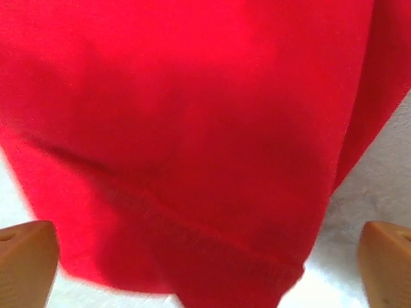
Q1. Sideways, where's the shirt near [215, 237] compared to the fingertips? I need it in centimetres. Number only. Count right as positive.
A1. 0.3

Q2. how far till the fingertips are even with the shirt near [215, 237]
I need it in centimetres. Number only.
A2. 1.1

